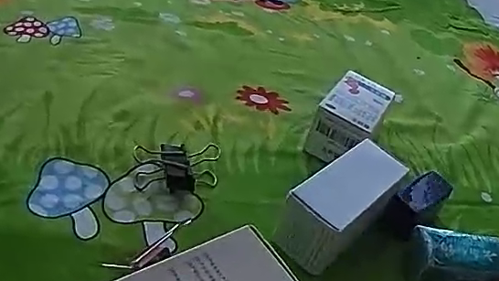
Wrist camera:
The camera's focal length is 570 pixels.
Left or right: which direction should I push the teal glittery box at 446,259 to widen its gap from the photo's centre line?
right

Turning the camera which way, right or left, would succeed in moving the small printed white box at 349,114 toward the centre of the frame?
right

